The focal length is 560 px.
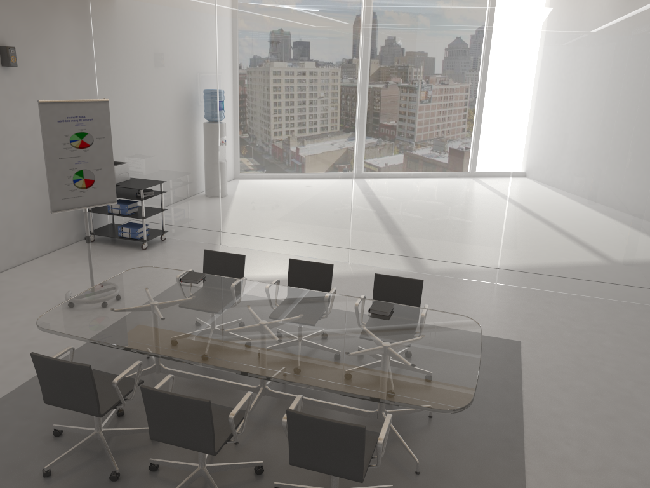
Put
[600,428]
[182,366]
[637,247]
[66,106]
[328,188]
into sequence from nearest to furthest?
1. [600,428]
2. [182,366]
3. [66,106]
4. [637,247]
5. [328,188]

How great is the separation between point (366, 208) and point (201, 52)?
2.91 metres

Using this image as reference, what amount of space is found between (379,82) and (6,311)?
476 centimetres

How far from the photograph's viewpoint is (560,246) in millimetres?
6572

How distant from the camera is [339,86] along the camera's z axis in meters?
6.82

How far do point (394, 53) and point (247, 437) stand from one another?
460cm

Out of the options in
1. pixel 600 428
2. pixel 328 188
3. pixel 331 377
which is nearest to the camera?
pixel 331 377

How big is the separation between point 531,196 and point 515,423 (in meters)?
3.13

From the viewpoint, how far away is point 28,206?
696 cm

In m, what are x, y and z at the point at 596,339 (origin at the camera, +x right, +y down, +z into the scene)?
(2.70, 0.95, 5.58)

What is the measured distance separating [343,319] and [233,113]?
4.14 meters

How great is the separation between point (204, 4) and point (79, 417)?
5179 millimetres

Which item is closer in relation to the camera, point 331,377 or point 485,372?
point 331,377

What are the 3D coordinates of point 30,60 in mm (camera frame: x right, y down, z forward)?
(-3515, -2188, 6726)

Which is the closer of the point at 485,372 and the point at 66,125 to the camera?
the point at 485,372

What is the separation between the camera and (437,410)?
310 centimetres

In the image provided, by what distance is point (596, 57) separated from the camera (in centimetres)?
592

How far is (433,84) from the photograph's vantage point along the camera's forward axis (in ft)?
21.3

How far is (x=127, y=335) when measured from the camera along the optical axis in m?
3.79

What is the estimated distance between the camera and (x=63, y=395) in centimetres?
343

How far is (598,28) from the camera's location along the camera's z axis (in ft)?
19.2

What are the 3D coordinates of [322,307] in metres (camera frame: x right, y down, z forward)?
(-0.02, 0.49, 4.33)

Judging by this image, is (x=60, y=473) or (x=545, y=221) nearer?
(x=60, y=473)
